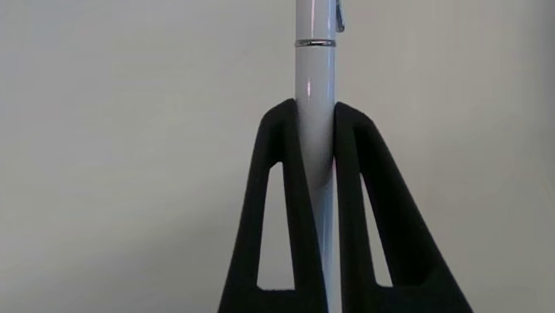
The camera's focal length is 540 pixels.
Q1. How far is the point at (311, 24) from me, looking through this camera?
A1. 119 millimeters

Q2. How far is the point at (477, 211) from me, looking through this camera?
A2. 190 millimeters

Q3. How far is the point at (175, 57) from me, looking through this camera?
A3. 186 millimeters

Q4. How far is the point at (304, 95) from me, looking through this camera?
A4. 119 millimeters

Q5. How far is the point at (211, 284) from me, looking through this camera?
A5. 181 millimeters

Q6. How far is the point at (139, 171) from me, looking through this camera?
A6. 182 millimeters

